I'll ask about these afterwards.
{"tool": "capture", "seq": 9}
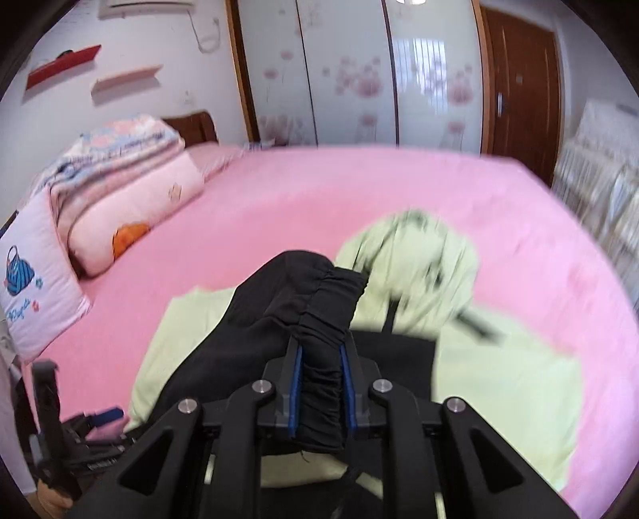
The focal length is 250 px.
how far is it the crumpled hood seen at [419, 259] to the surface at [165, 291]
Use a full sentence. Measured in 3D, the distance from the crumpled hood seen at [419, 259] to the surface at [165, 291] is 0.516 metres.
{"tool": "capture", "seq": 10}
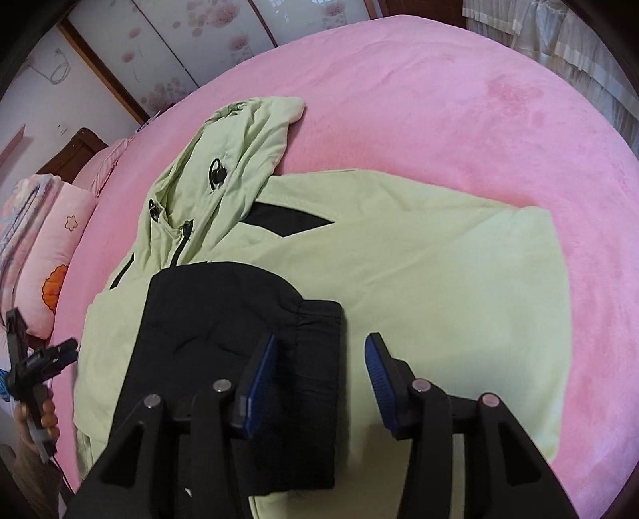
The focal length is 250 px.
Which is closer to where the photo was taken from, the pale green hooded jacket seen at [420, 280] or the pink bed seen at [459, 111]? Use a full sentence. Between the pale green hooded jacket seen at [420, 280] and the pink bed seen at [459, 111], the one closer to the camera is the pale green hooded jacket.
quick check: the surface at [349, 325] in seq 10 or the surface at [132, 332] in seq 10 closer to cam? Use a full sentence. Weighing the surface at [349, 325] in seq 10 against the surface at [132, 332] in seq 10 for camera distance, the nearer is the surface at [349, 325] in seq 10.
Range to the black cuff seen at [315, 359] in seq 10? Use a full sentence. The camera is separated from the black cuff seen at [315, 359] in seq 10 by 0.125 metres.
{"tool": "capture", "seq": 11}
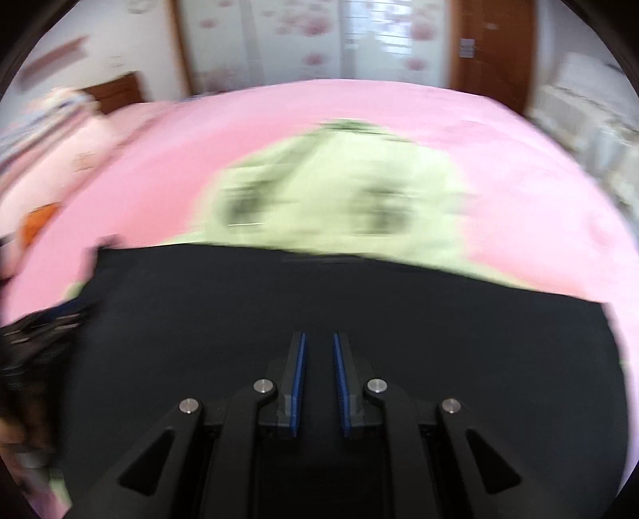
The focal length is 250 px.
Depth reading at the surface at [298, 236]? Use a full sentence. The distance between the lens and the surface at [298, 236] is 0.194 metres.
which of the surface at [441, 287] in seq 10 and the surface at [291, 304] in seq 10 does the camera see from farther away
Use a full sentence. Between the surface at [441, 287] in seq 10 and the surface at [291, 304] in seq 10, the greater distance from the camera belongs to the surface at [291, 304] in seq 10.
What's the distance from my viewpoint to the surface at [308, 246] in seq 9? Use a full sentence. The surface at [308, 246] in seq 9 has a depth from the camera of 0.520 metres.
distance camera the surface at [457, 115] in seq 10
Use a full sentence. From the lens, the surface at [457, 115] in seq 10 is about 0.184 metres away.
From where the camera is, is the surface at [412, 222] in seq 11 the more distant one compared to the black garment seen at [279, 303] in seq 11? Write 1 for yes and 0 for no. 1
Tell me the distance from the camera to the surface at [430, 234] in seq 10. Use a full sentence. The depth of the surface at [430, 234] in seq 10 is 0.136 metres.
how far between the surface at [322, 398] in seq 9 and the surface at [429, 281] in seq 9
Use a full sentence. Going straight from the surface at [322, 398] in seq 9 to the surface at [429, 281] in seq 9 covers 0.293 metres.
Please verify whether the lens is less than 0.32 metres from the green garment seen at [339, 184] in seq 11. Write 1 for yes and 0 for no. 1
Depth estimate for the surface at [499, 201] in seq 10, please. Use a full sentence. Seen from the camera, the surface at [499, 201] in seq 10 lies at a depth of 0.135 metres.
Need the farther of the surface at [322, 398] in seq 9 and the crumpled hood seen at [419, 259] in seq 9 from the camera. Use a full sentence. Between the surface at [322, 398] in seq 9 and the crumpled hood seen at [419, 259] in seq 9, the more distant from the lens is the crumpled hood seen at [419, 259] in seq 9.
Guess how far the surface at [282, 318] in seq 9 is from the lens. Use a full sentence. The distance from the camera to the surface at [282, 318] in seq 9 is 0.146 metres.
